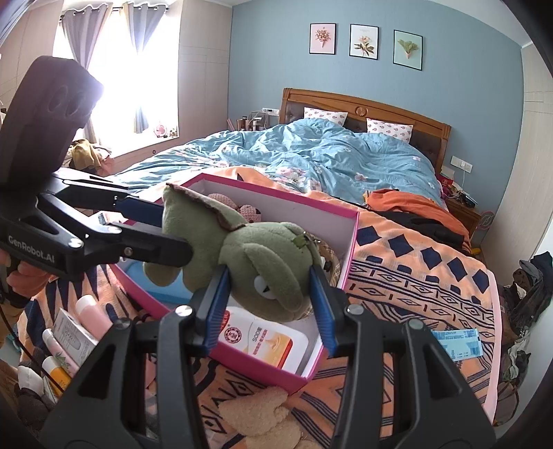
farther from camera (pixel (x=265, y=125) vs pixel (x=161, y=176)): Pixel (x=265, y=125)
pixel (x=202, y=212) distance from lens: 14 cm
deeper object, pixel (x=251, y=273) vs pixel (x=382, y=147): Pixel (x=382, y=147)
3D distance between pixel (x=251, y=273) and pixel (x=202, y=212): 5 cm
